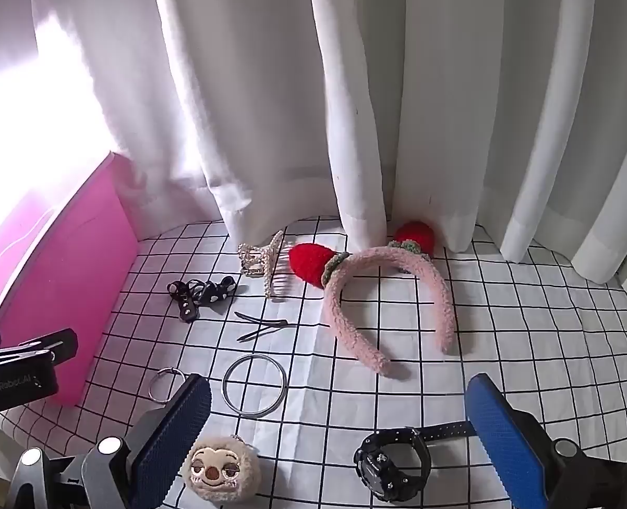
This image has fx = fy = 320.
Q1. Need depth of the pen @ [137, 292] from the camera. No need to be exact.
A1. can't see any pen

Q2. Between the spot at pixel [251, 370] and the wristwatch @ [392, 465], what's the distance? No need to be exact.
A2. about 19 cm

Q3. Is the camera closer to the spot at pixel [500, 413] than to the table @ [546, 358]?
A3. yep

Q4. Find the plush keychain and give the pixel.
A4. [220, 473]

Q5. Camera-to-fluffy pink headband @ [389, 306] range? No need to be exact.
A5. about 38 cm

